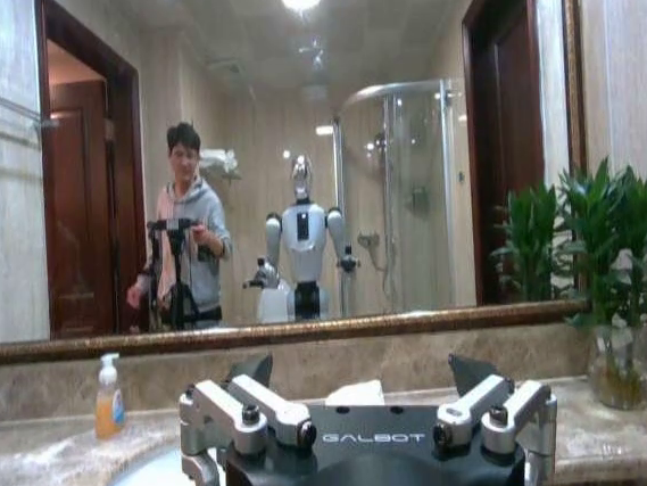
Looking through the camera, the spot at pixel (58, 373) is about 0.947 m away.
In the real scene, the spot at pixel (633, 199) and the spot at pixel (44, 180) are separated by 1.886 m, point to point.
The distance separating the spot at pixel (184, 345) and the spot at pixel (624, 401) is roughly 0.977 m.
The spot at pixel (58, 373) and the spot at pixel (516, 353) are 1.142 m apart.
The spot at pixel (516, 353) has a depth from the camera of 0.881 m.
